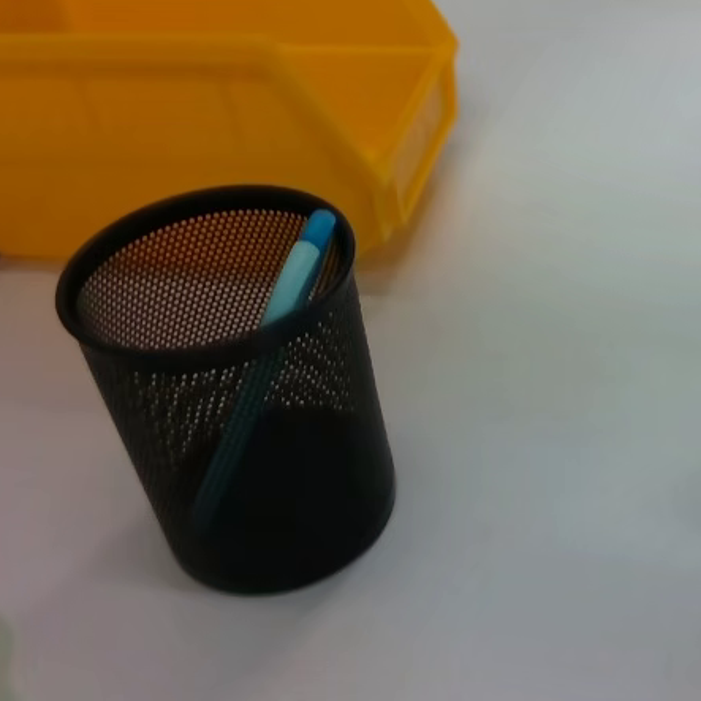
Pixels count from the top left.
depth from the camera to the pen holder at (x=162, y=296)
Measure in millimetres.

303 mm.

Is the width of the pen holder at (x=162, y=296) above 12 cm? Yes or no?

No.

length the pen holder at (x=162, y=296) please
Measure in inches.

5.0 in.

